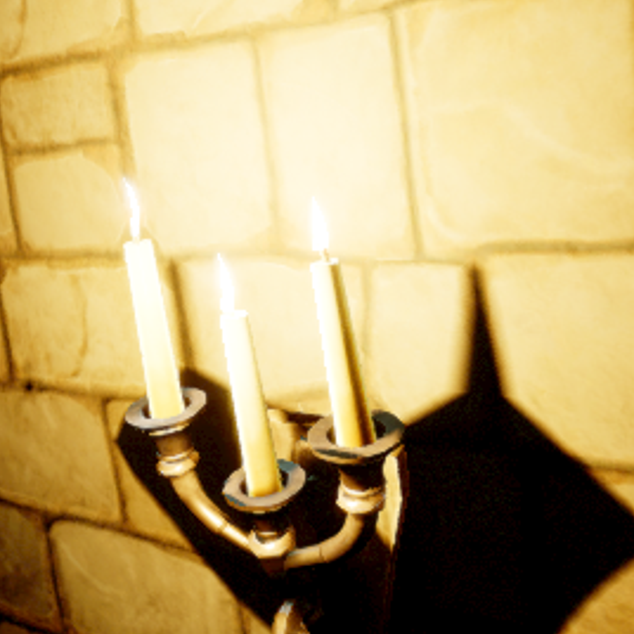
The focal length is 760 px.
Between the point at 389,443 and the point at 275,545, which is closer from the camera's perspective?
the point at 389,443

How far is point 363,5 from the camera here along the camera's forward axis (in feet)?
3.55

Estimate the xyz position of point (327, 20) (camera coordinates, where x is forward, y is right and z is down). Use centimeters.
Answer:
(112, 2, -46)

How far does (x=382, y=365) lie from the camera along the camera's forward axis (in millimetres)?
1274

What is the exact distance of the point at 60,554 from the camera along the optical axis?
6.10ft

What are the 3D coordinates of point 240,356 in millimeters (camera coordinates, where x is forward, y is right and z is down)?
(1100, -113, 48)

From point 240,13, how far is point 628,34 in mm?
591

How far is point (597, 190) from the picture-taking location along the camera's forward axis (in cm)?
103

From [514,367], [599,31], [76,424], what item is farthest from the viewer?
[76,424]

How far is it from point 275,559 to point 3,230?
3.03 feet

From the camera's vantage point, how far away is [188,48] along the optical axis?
1.25 m

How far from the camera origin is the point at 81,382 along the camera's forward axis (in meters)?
1.64

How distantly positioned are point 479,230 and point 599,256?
165 millimetres

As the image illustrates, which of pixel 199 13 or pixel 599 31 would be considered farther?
pixel 199 13

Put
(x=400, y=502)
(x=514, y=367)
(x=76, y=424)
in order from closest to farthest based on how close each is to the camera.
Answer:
(x=514, y=367) → (x=400, y=502) → (x=76, y=424)

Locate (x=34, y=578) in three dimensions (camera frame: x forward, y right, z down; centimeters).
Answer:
(194, -70, 62)

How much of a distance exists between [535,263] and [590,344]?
0.43ft

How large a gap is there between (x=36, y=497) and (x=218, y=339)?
748 millimetres

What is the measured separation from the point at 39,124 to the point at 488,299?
950 mm

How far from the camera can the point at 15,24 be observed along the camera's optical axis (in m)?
1.41

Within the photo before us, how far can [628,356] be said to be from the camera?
109 centimetres

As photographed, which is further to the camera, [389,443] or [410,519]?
[410,519]

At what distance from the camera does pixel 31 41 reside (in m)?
1.41
